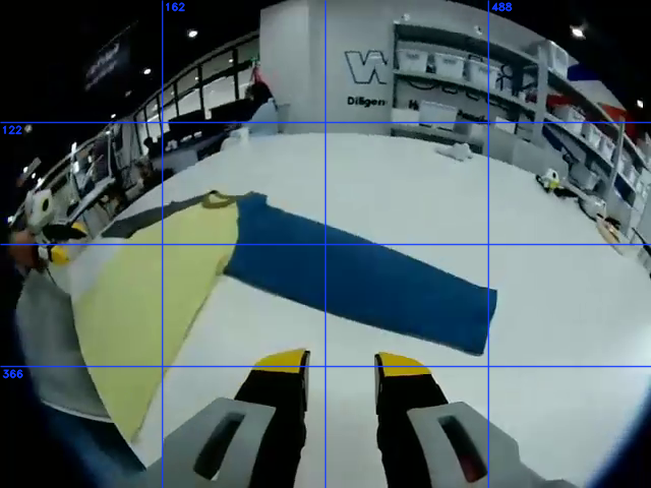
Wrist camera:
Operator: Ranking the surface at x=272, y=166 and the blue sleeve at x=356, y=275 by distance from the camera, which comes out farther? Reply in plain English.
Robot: The surface at x=272, y=166 lies farther out.
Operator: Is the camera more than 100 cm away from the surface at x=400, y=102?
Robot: yep
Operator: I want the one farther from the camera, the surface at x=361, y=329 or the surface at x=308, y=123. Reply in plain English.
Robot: Farther: the surface at x=308, y=123
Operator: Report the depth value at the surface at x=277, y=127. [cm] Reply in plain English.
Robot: It's about 194.8 cm away.
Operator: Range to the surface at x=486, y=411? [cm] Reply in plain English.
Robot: I'd estimate 10.9 cm.
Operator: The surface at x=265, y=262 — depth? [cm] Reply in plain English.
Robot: 24.9 cm, roughly.
